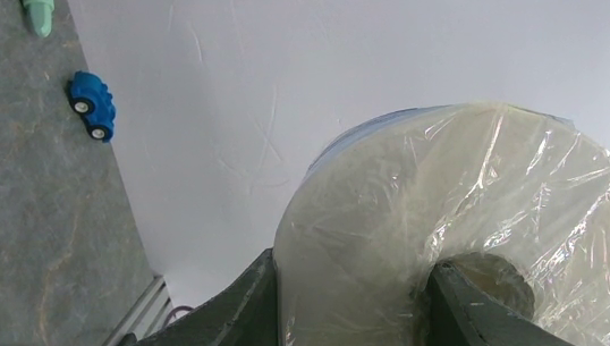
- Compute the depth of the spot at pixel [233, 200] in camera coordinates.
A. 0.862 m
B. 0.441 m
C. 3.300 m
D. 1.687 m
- A
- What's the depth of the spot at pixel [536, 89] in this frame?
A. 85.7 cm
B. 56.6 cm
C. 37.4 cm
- A
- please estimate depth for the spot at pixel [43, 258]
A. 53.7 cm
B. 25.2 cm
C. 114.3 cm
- A
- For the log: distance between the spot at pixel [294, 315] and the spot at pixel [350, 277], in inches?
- 0.7 in
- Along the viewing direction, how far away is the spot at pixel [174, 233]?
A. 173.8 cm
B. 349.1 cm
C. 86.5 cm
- C
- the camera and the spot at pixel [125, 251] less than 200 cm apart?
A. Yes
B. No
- A
